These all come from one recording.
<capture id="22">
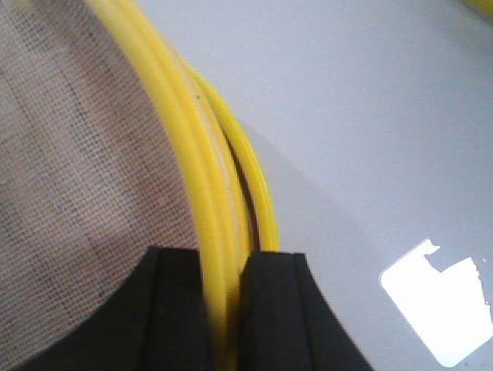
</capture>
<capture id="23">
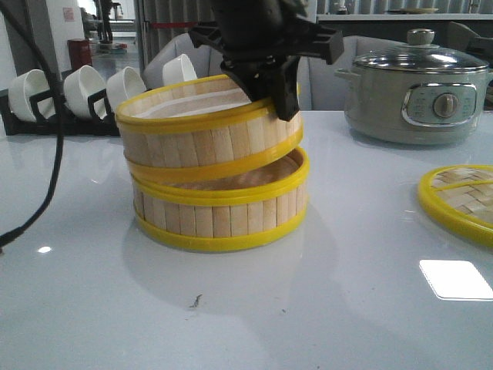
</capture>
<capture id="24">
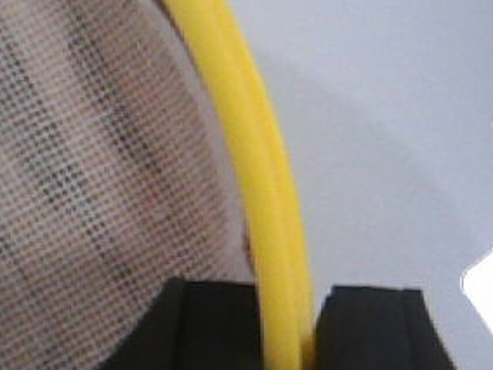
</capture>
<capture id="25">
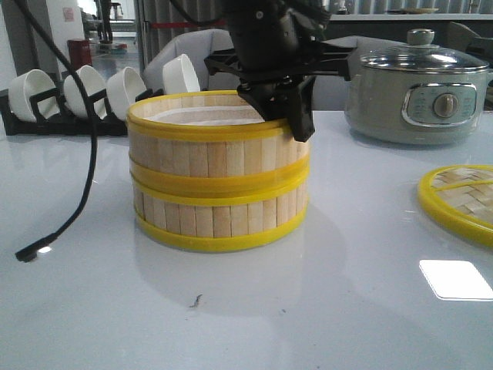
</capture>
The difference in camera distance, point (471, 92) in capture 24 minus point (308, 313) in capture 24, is 6 inches.
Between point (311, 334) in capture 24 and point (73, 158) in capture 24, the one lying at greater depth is point (73, 158) in capture 24.
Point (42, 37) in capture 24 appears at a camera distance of 6 inches.
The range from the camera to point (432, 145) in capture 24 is 10 inches.
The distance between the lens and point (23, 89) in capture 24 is 6 inches.
